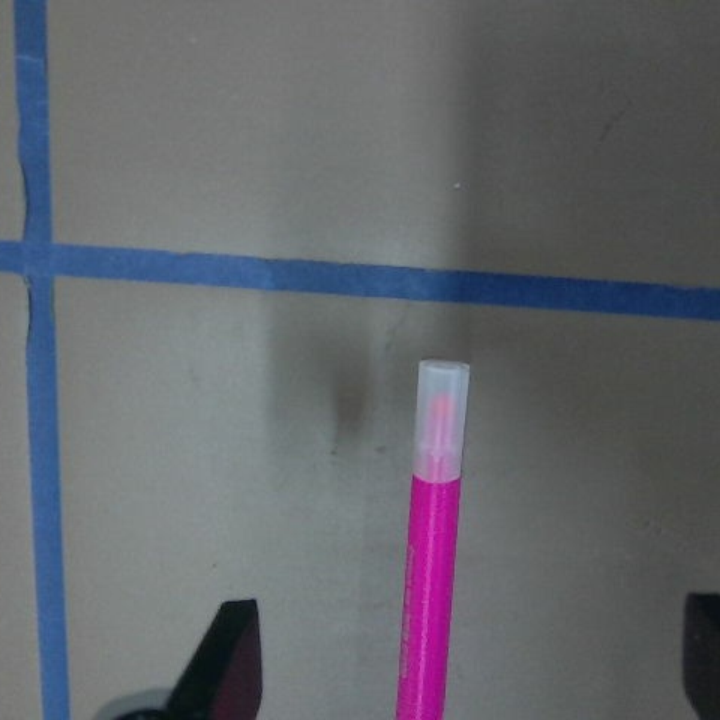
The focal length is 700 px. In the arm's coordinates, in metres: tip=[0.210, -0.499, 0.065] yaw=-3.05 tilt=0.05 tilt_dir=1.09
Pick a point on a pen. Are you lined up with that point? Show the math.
Pen: at (432, 570)
Where the gripper would land: (459, 515)
Gap right in the image ~ -0.010 m
Gap up in the image ~ -0.017 m
Image right, in the arm's axes = (cos(yaw), sin(yaw)) = (cos(-3.05), sin(-3.05)) = (-0.996, -0.091)
Image up, in the arm's axes = (-sin(yaw), cos(yaw)) = (0.091, -0.996)
Move = gap right * image right + gap up * image up = -0.010 * (-0.996, -0.091) + (-0.017) * (0.091, -0.996) = (0.008, 0.018) m
Target = tip + move = (0.210, -0.499) + (0.008, 0.018) = (0.218, -0.481) m
Length of the move = sqrt(0.008**2 + 0.018**2) = 0.01970 m
Lined up (within 0.02 m)? 0.01970 < 0.02, so yes
